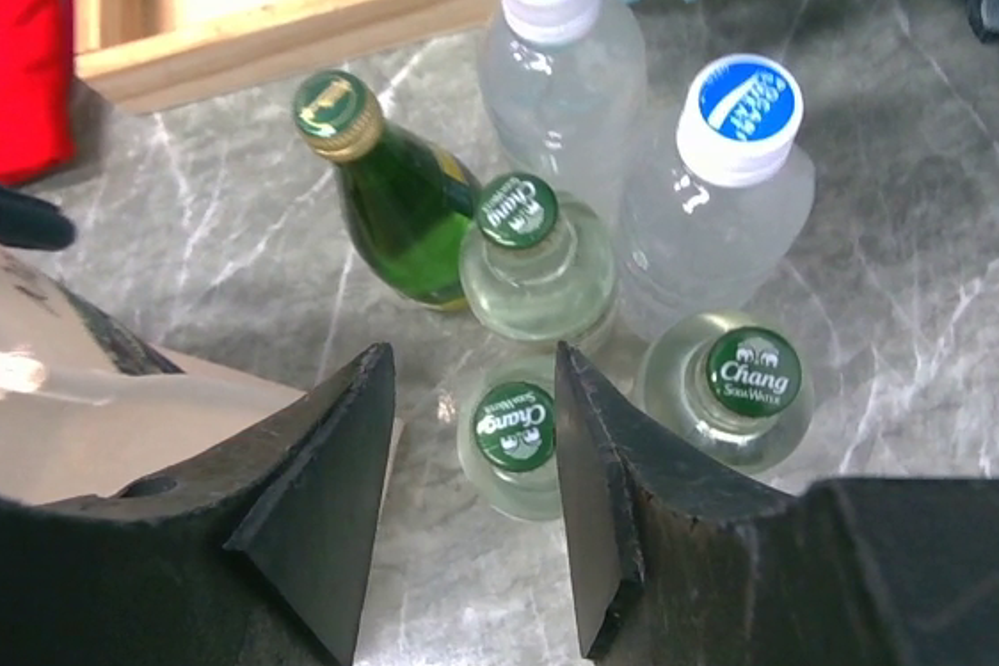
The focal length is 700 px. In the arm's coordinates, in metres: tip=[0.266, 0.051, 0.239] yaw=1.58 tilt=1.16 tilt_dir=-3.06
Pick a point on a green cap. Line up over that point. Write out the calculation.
Green cap: pixel (514, 430)
Going straight down, the gripper lands at: (520, 396)
Error right in the image ≈ -0.002 m
Error up in the image ≈ -0.010 m
Image right, in the arm's axes = (cos(yaw), sin(yaw)) = (cos(1.58), sin(1.58)) = (-0.009, 1.000)
Image up, in the arm's axes = (-sin(yaw), cos(yaw)) = (-1.000, -0.009)
Move = error right · image right + error up · image up = -0.002 · (-0.009, 1.000) + (-0.010) · (-1.000, -0.009) = (0.010, -0.002) m
Goal = tip + move = (0.266, 0.051) + (0.010, -0.002) = (0.276, 0.049) m
Distance to move = √(0.010² + (-0.002)²) = 0.010 m
Lined up to begin with (within 0.02 m)? 0.010 < 0.02, so yes
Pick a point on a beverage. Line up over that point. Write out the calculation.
Beverage: pixel (407, 196)
Going straight down, the gripper lands at: (520, 396)
Error right in the image ≈ -0.048 m
Error up in the image ≈ 0.081 m
Image right, in the arm's axes = (cos(yaw), sin(yaw)) = (cos(1.58), sin(1.58)) = (-0.009, 1.000)
Image up, in the arm's axes = (-sin(yaw), cos(yaw)) = (-1.000, -0.009)
Move = error right · image right + error up · image up = -0.048 · (-0.009, 1.000) + 0.081 · (-1.000, -0.009) = (-0.081, -0.049) m
Goal = tip + move = (0.266, 0.051) + (-0.081, -0.049) = (0.185, 0.002) m
Distance to move = √((-0.081)² + (-0.049)²) = 0.095 m
Lined up to begin with (within 0.02 m)? 0.095 ≥ 0.02, so no
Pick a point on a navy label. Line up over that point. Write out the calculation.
Navy label: pixel (743, 98)
Going straight down, the gripper lands at: (520, 396)
Error right in the image ≈ 0.067 m
Error up in the image ≈ 0.071 m
Image right, in the arm's axes = (cos(yaw), sin(yaw)) = (cos(1.58), sin(1.58)) = (-0.009, 1.000)
Image up, in the arm's axes = (-sin(yaw), cos(yaw)) = (-1.000, -0.009)
Move = error right · image right + error up · image up = 0.067 · (-0.009, 1.000) + 0.071 · (-1.000, -0.009) = (-0.072, 0.066) m
Goal = tip + move = (0.266, 0.051) + (-0.072, 0.066) = (0.194, 0.117) m
Distance to move = √((-0.072)² + 0.066²) = 0.098 m
Lined up to begin with (within 0.02 m)? 0.098 ≥ 0.02, so no
